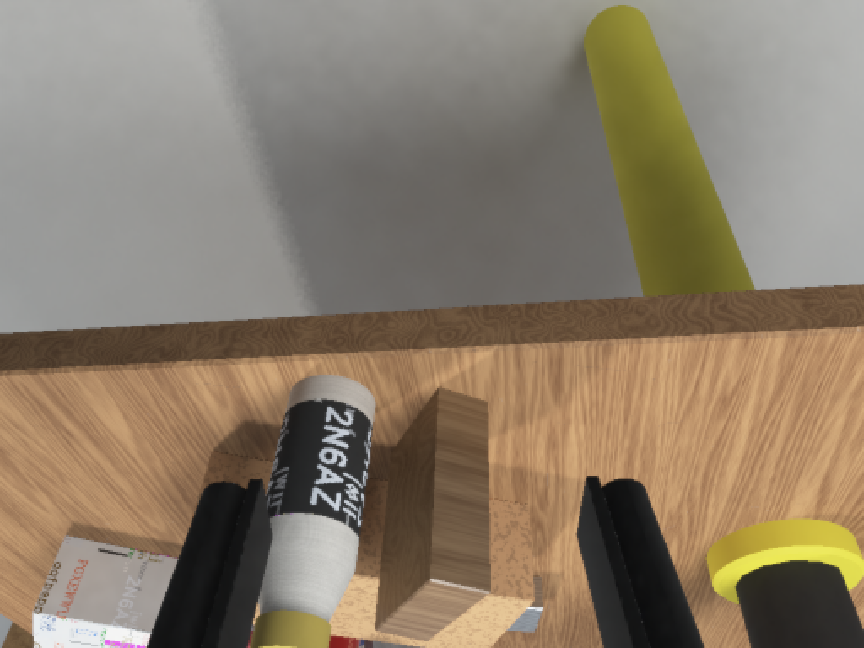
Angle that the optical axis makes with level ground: 43 degrees
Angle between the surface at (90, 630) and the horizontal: 2 degrees
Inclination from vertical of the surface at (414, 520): 0 degrees
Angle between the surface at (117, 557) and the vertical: 0 degrees
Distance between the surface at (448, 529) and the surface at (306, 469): 66 mm
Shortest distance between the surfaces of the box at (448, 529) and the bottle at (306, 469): 21 mm
